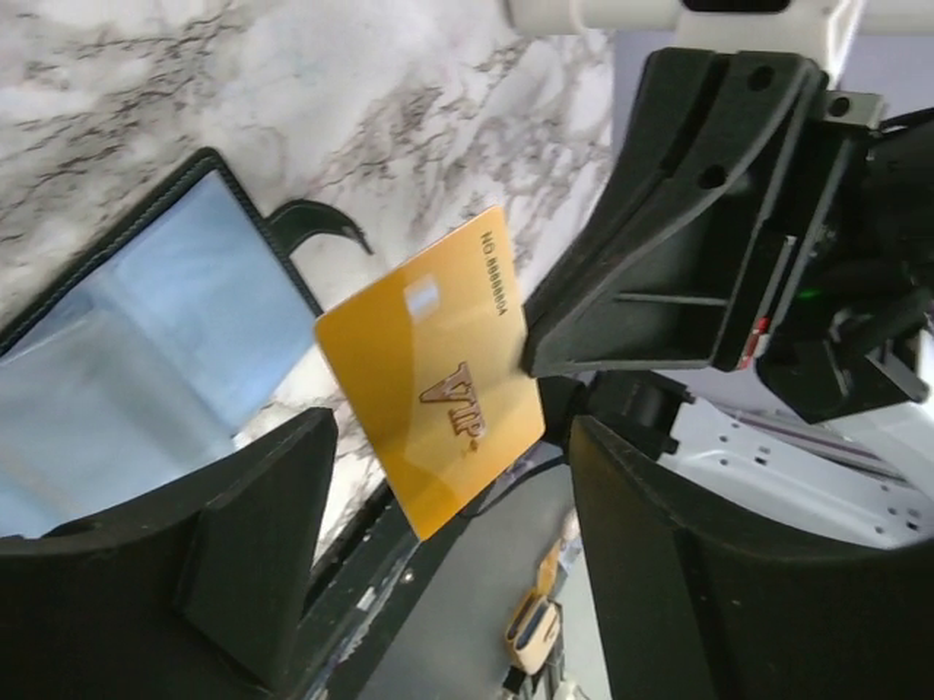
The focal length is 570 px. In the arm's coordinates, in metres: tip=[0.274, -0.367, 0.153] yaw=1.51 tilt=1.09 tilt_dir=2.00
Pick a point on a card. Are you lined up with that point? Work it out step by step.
Card: at (423, 349)
Going straight down, the gripper lands at: (440, 426)
Error right in the image ≈ -0.006 m
Error up in the image ≈ 0.025 m
Image right, in the arm's axes = (cos(yaw), sin(yaw)) = (cos(1.51), sin(1.51)) = (0.061, 0.998)
Image up, in the arm's axes = (-sin(yaw), cos(yaw)) = (-0.998, 0.061)
Move = error right × image right + error up × image up = -0.006 × (0.061, 0.998) + 0.025 × (-0.998, 0.061) = (-0.025, -0.004) m
Goal = tip + move = (0.274, -0.367) + (-0.025, -0.004) = (0.249, -0.371) m
Distance to move = √((-0.025)² + (-0.004)²) = 0.025 m
Lined up (within 0.02 m)? 0.025 ≥ 0.02, so no
